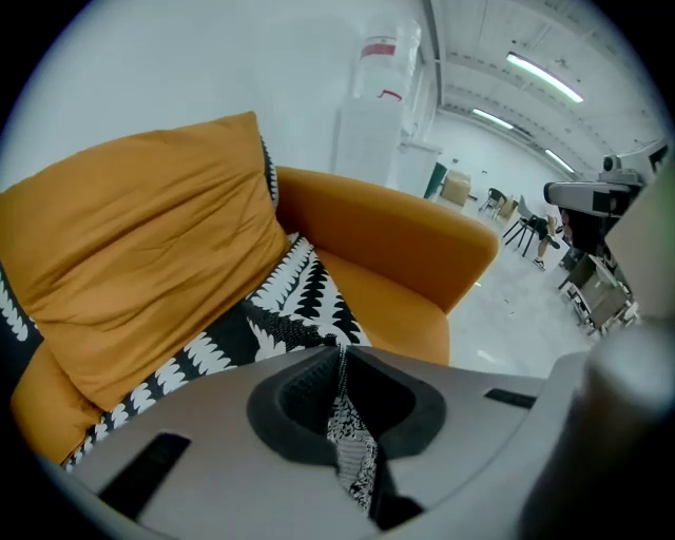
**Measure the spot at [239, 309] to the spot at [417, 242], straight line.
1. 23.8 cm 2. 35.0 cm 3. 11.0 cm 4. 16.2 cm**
2.

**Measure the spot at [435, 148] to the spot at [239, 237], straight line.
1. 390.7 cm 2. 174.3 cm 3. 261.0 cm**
2.

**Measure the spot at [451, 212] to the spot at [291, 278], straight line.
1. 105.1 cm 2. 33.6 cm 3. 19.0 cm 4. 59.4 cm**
2.

